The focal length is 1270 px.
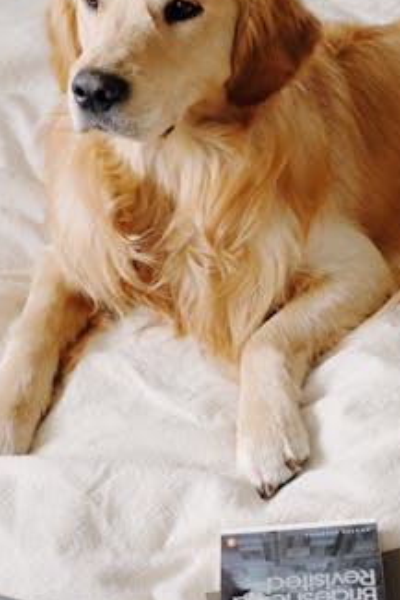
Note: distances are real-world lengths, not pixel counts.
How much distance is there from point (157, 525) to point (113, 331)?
0.47 metres

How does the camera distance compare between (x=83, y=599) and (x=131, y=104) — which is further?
(x=131, y=104)

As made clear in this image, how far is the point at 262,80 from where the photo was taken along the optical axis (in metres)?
1.66

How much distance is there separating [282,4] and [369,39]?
36 centimetres

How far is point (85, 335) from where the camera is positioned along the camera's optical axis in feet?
5.73

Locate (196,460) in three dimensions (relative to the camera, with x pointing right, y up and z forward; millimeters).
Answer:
(-4, -185, 1457)

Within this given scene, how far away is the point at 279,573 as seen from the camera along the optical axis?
1.24m

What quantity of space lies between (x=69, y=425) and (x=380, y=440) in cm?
39

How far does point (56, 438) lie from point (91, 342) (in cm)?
22

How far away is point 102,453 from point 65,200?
0.45m

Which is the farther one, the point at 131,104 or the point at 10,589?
the point at 131,104

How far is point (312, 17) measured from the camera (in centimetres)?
171

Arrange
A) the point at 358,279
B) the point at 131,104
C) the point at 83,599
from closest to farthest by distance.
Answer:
the point at 83,599
the point at 131,104
the point at 358,279

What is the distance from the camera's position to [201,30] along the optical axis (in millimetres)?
1581

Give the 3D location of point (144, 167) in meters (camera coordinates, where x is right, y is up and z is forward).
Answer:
(-0.07, 0.18, 1.71)

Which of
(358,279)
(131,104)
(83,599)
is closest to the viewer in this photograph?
(83,599)

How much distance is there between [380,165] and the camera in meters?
1.93

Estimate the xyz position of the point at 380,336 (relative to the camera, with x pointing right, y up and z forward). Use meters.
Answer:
(0.23, -0.05, 1.59)

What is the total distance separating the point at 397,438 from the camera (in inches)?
53.9

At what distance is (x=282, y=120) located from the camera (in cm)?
173

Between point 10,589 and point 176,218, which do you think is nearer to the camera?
point 10,589

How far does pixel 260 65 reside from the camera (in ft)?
5.43

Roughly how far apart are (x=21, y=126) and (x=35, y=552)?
100cm
